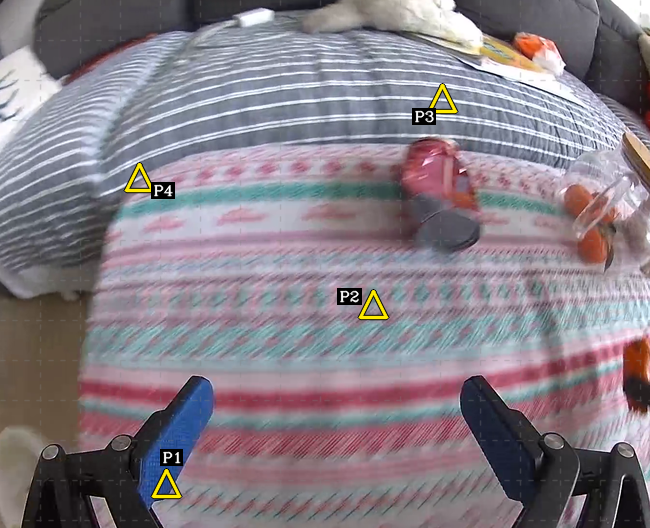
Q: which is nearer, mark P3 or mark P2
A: Mark P2.
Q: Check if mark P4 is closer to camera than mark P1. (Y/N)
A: N.
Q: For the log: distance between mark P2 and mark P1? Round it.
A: 16 centimetres.
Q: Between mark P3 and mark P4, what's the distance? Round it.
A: 33 centimetres.
